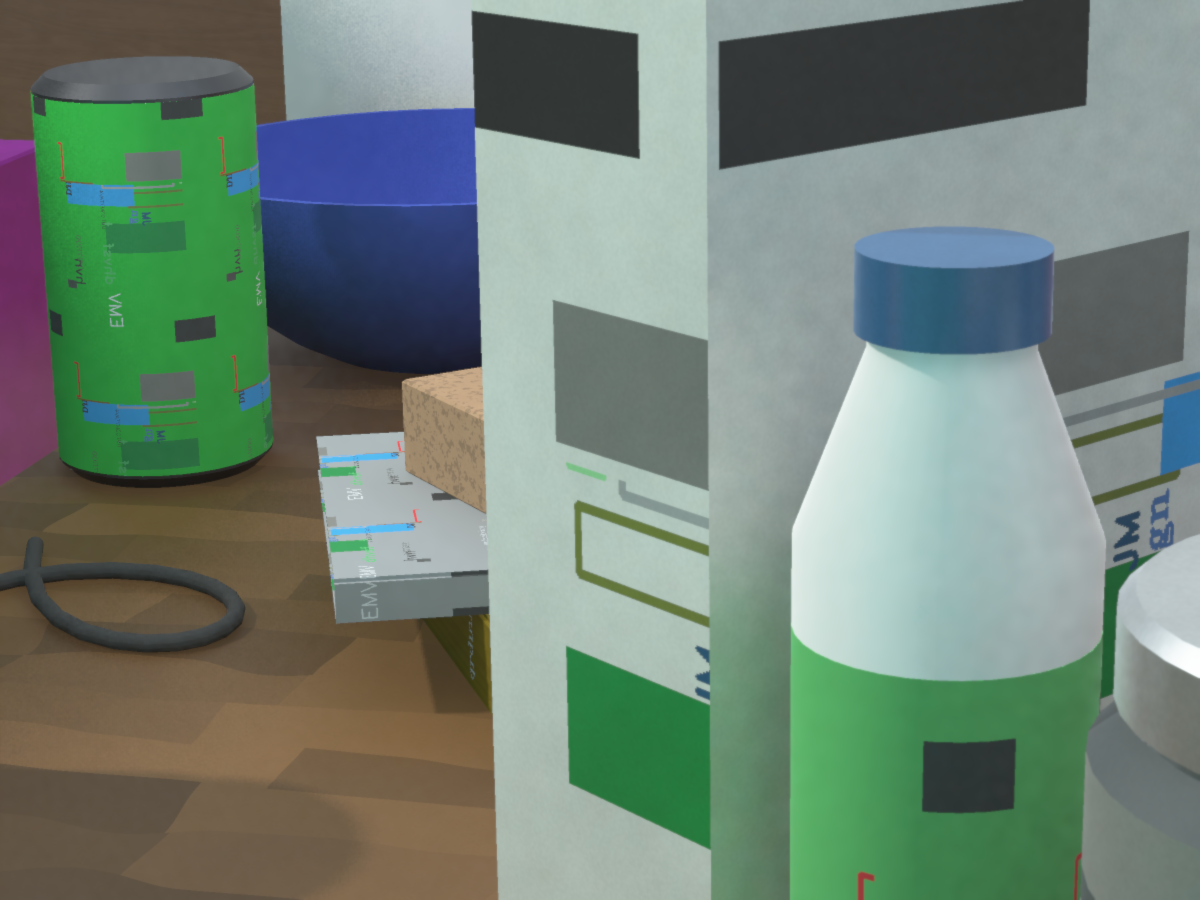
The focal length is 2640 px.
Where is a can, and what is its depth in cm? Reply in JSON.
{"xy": [154, 268], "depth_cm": 77.5}
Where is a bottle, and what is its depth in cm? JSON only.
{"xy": [945, 592], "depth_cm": 38.9}
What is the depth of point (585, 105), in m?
0.434
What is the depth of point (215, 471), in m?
0.798
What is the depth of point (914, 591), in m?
0.390
